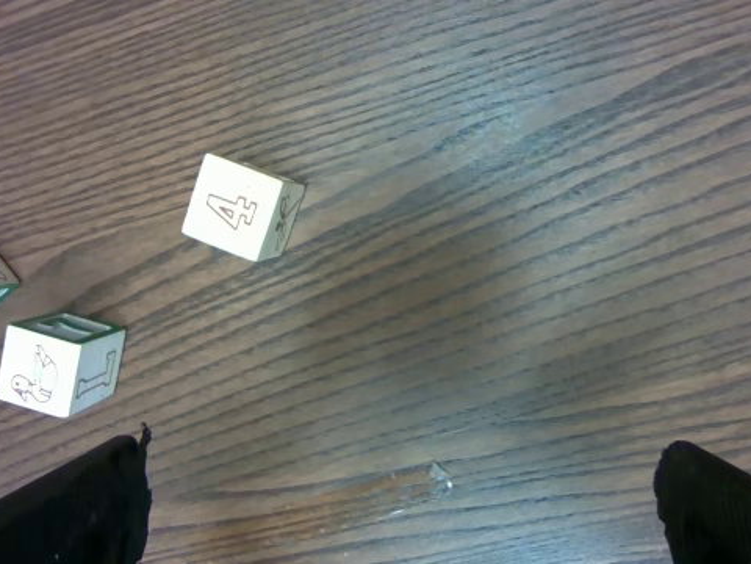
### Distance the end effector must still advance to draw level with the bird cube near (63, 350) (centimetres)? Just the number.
8.9

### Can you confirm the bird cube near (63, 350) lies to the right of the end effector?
No.

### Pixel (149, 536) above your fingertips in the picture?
No.

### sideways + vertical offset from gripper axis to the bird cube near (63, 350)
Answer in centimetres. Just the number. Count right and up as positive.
(-13.3, -3.2)

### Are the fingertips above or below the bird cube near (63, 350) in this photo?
Below.

